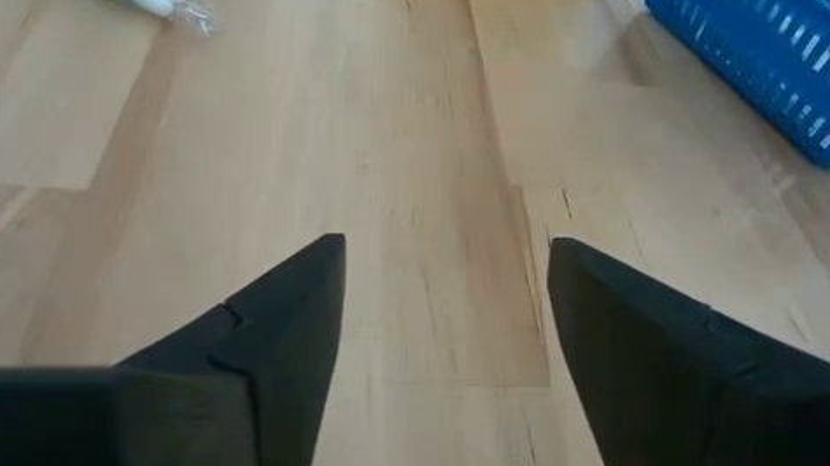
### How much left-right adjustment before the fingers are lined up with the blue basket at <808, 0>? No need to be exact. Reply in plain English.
Looks like 15 centimetres right.

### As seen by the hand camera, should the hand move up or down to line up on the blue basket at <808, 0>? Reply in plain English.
Move the hand up.

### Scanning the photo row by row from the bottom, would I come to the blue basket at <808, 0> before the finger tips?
No.

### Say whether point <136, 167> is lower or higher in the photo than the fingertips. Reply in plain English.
In the photo, point <136, 167> appears higher than the fingertips.

